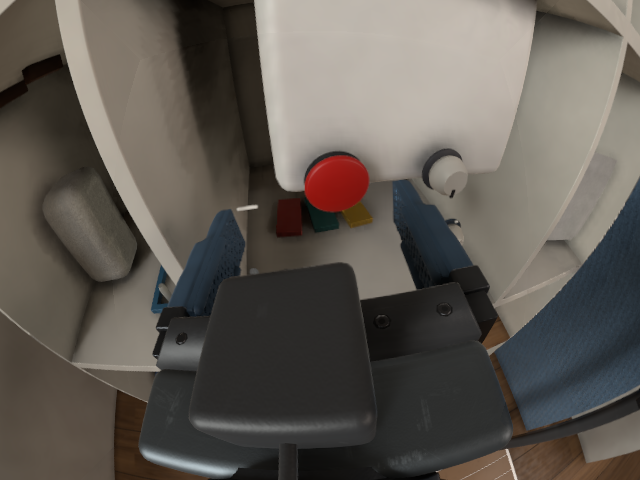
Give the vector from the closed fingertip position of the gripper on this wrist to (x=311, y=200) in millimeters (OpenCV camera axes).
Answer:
(-5, -23, 105)

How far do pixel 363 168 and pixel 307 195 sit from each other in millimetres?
60

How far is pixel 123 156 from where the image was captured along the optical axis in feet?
0.46

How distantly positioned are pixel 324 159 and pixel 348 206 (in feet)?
0.20

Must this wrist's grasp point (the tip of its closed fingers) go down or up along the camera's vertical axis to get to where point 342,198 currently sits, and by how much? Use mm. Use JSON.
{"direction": "up", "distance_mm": 26}

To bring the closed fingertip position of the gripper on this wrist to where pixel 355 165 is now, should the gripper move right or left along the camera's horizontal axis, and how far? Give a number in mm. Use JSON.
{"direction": "right", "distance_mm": 37}

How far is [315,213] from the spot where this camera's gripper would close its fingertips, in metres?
0.50

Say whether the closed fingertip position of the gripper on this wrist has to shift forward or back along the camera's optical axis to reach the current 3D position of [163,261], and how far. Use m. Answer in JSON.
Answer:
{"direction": "forward", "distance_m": 0.058}

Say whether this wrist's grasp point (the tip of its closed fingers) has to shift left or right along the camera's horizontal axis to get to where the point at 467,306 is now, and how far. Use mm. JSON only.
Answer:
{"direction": "right", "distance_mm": 45}

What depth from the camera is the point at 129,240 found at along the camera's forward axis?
54.4 cm

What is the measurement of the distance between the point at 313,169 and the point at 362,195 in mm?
61

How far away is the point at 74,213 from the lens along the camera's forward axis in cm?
36.5

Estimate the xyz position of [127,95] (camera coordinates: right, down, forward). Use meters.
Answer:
(-0.140, -0.105, 0.138)

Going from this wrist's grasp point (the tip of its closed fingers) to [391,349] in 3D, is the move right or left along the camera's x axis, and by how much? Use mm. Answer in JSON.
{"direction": "right", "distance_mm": 21}

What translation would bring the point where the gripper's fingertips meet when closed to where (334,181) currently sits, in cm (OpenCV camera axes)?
(1.7, -3.9, 8.9)

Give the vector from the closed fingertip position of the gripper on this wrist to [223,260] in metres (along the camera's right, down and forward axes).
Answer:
(-0.046, 0.026, -0.026)

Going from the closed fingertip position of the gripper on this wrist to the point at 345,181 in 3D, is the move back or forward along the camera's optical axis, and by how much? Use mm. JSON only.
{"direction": "forward", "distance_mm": 91}

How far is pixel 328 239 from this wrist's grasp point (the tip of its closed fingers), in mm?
456

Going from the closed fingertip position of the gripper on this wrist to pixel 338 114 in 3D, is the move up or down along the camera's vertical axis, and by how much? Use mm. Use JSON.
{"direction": "up", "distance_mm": 103}

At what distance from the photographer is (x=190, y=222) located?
265mm
